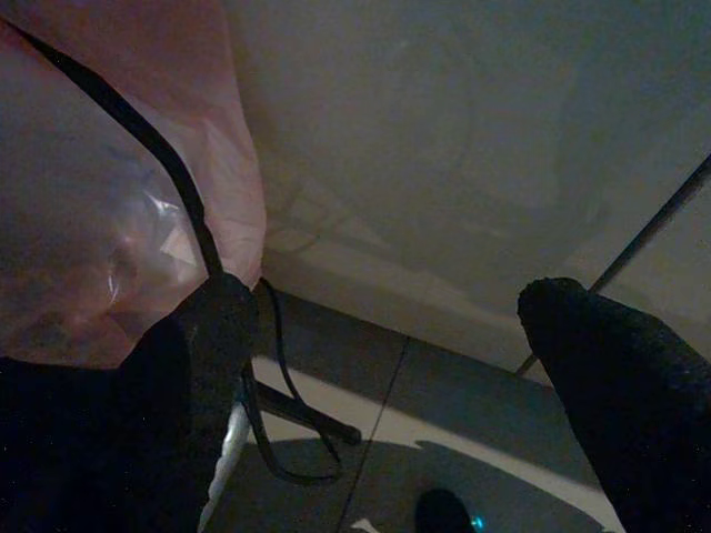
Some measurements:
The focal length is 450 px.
The spot at x=597, y=210 and the spot at x=571, y=282: which one is nearer to the camera? the spot at x=571, y=282
Quick one: depth of the spot at x=619, y=445? Roughly is fine. Spell it out. seven centimetres
Is the separation between the spot at x=687, y=190 and the camera under 30 centimetres? (yes/no) yes
